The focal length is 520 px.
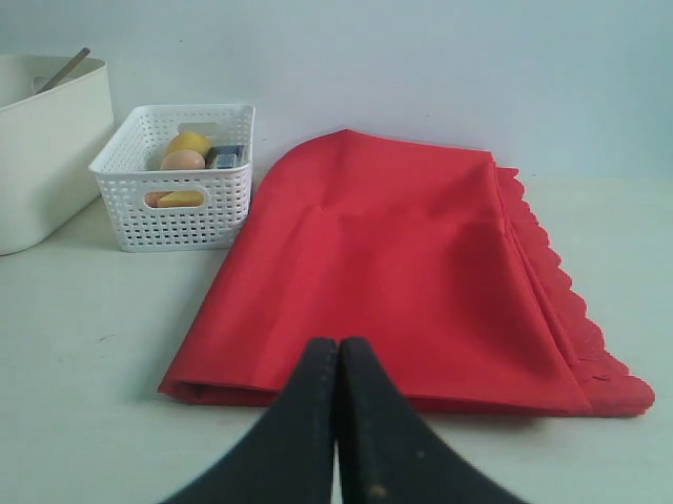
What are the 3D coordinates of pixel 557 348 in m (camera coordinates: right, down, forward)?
(0.164, 0.085, 0.382)

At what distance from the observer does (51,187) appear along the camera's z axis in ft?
1.687

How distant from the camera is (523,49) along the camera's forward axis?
60.8 centimetres

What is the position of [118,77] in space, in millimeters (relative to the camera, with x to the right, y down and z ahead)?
(-270, -195, 654)

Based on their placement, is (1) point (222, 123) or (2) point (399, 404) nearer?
(2) point (399, 404)

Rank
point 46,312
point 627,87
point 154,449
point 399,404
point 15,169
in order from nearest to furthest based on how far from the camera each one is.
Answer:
point 399,404, point 154,449, point 46,312, point 15,169, point 627,87

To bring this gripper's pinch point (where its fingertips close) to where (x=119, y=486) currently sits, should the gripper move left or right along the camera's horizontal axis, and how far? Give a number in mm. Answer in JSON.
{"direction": "left", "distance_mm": 125}

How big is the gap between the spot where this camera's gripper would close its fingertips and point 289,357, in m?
0.269

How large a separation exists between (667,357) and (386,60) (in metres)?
0.422

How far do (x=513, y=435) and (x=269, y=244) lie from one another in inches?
10.17

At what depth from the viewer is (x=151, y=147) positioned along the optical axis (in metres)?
0.670

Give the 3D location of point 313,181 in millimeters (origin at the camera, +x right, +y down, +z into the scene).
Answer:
(-24, -60, 602)

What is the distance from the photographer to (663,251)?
52.8cm

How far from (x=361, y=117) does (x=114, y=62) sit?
313mm

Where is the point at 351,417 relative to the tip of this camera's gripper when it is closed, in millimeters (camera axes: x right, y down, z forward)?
(1, -3, -34)

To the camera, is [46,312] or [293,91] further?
[293,91]

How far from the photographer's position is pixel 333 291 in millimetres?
450

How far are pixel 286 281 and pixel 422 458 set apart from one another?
1.277 ft

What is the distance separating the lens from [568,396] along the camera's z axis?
0.328 m

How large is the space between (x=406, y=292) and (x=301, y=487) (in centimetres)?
39.2

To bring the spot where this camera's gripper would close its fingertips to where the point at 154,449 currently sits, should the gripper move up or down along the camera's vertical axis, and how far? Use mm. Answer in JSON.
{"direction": "down", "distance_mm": 100}

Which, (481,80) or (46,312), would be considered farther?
(481,80)

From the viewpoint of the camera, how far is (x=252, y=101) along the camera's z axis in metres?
0.661

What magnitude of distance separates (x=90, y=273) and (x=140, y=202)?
0.080 metres

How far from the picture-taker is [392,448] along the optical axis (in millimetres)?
74

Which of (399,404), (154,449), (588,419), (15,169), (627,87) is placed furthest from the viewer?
(627,87)

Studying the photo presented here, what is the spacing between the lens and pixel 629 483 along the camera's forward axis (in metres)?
0.308
